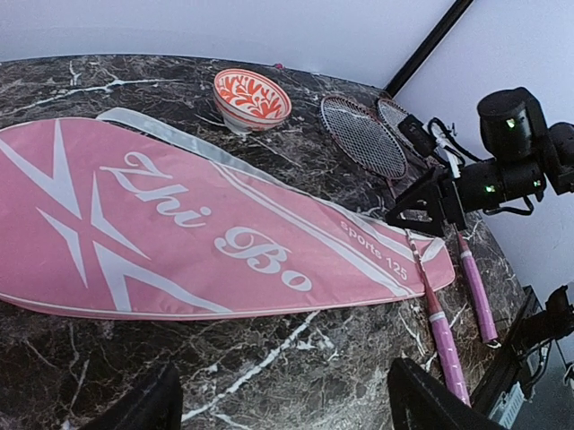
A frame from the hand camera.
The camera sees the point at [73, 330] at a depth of 0.202 m.
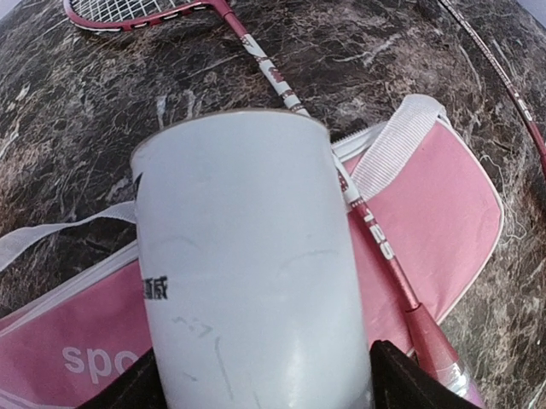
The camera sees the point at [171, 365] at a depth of 0.064 m.
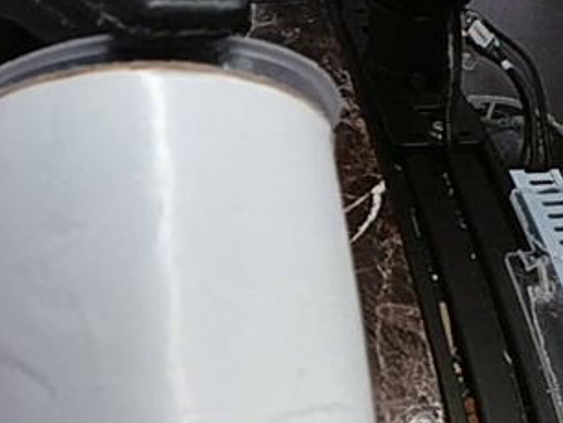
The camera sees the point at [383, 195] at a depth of 0.400 m.
